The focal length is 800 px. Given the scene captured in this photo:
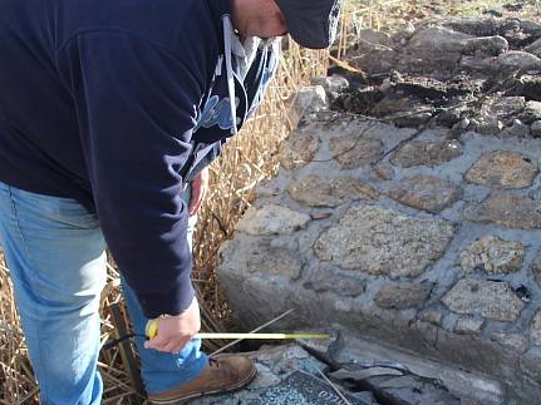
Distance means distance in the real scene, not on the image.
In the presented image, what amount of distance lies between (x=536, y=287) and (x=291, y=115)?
1410 mm

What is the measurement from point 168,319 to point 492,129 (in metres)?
1.48

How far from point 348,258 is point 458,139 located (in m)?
0.59

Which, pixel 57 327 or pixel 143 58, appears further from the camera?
pixel 57 327

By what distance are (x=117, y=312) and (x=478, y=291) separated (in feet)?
3.72

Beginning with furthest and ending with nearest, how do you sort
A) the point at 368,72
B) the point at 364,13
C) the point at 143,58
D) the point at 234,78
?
the point at 364,13
the point at 368,72
the point at 234,78
the point at 143,58

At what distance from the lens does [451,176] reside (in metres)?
2.77

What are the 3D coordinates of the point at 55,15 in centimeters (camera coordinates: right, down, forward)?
(-44, -38, 163)

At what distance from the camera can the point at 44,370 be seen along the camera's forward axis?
209cm

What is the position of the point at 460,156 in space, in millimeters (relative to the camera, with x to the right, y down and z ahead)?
(657, -160, 2798)

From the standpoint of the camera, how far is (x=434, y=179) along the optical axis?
278 centimetres

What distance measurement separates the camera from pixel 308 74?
3681 millimetres

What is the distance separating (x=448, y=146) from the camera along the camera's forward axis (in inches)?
111

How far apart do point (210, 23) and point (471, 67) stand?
6.51 ft

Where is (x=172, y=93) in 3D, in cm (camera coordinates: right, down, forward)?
(-19, -21, 154)

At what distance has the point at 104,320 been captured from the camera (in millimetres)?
2765

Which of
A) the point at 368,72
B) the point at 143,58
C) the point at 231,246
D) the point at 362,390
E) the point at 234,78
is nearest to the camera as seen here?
the point at 143,58

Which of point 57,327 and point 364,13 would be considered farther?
point 364,13

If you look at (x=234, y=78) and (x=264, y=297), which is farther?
(x=264, y=297)

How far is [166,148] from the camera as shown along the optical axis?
62.4 inches

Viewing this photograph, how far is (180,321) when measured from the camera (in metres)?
1.81

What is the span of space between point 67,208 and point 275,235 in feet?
3.65

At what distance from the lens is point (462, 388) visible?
236 centimetres
